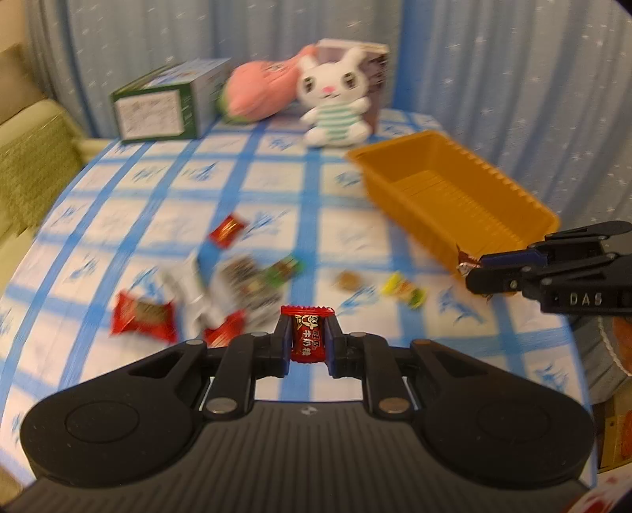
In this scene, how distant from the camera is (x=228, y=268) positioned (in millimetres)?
304

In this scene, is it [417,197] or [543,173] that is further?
[543,173]

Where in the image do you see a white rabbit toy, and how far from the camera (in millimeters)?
(336, 99), 462 millimeters

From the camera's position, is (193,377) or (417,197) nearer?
(193,377)

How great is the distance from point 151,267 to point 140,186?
190mm

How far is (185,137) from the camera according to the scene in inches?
20.97

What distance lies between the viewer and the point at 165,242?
35.1 cm

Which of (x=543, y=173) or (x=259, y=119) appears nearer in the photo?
(x=259, y=119)

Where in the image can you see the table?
(277, 166)

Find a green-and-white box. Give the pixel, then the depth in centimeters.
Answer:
[166,103], 47.6 centimeters

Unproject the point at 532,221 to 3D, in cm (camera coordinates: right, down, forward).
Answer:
(33.6, -4.3, 34.9)

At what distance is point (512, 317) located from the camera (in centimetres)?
28.9

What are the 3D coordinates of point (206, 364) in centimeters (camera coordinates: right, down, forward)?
(-3.4, 3.7, 8.8)

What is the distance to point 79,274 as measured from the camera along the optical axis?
30.5 cm

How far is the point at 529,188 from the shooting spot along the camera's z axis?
74.6cm

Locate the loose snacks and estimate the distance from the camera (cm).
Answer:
(245, 278), 29.6 cm

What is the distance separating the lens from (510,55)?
19.50 inches

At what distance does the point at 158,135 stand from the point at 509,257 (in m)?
0.63

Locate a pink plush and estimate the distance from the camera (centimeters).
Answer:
[257, 89], 51.9 centimeters

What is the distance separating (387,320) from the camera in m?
0.29

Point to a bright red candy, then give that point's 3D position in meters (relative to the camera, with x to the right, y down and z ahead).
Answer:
(308, 339), at (0.000, 0.041, 0.132)

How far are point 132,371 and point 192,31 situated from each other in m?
0.95

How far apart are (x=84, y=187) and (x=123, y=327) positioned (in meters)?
0.37
